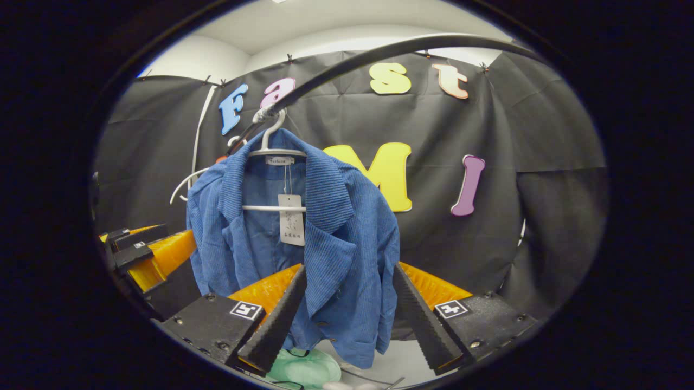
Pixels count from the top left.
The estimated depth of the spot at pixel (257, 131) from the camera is 69.4 cm.
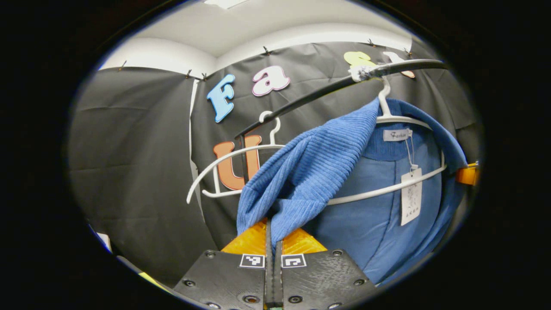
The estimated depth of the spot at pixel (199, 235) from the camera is 59.2 cm.
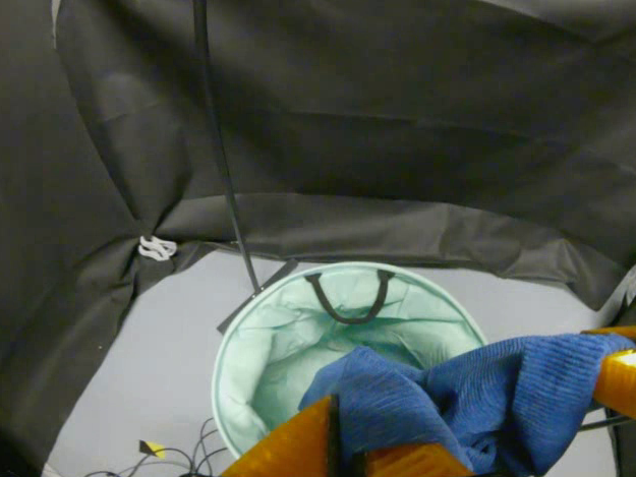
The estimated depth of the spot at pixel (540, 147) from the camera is 56.1 cm.
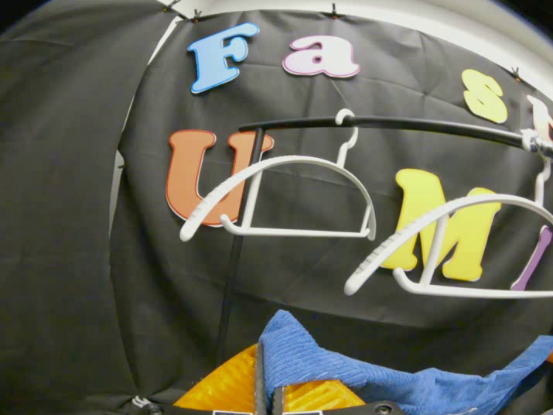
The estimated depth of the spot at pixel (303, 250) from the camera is 57.0 cm.
